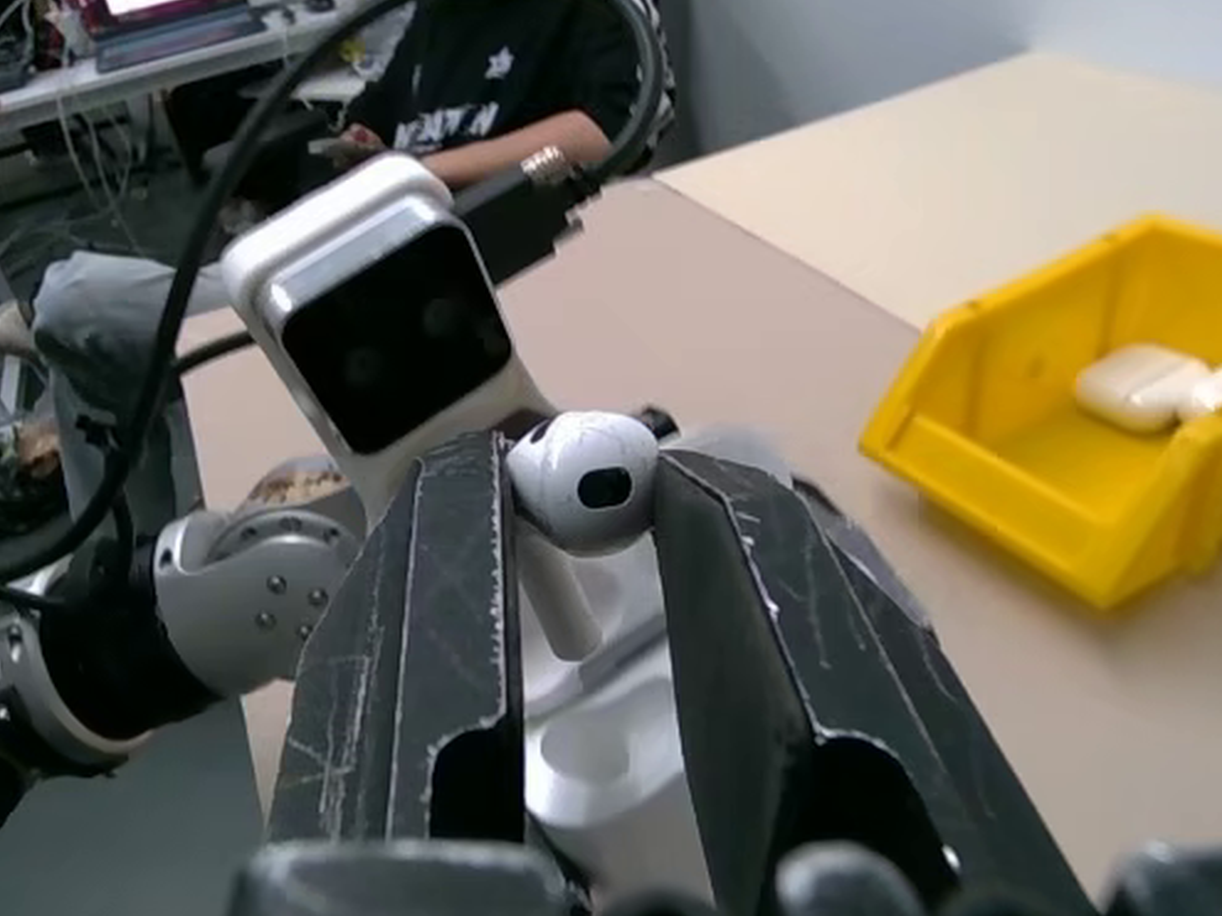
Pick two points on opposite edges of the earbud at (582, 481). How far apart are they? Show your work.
Actual span ≈ 1.4 cm
Edge pixels: (582, 413), (582, 554)
Span in the image = 554 − 413 = 141 px
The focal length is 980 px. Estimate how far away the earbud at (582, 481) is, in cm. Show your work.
Depth = focal length × actual span / span in the image = 980 × 1.4 / 141 = 9.7 cm
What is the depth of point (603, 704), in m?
0.177
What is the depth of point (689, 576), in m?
0.086
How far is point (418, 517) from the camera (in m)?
0.078
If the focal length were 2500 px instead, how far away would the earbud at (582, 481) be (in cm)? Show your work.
Depth = focal length × actual span / span in the image = 2500 × 1.4 / 141 = 24.8 cm
